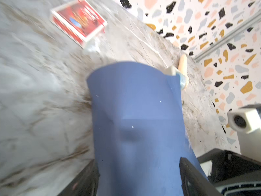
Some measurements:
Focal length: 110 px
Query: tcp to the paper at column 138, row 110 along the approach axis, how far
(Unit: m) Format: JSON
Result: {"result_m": 0.050}
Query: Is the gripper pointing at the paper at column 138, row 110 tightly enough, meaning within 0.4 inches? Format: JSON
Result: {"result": false}
